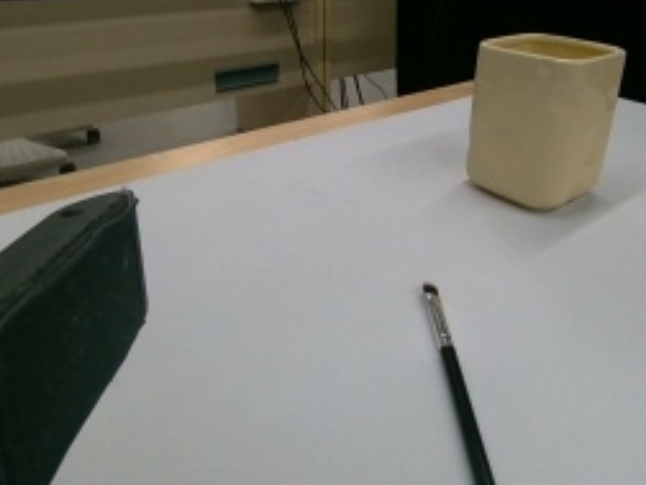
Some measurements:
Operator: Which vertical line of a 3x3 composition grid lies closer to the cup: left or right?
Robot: right
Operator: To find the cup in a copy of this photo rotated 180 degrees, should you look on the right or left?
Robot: left
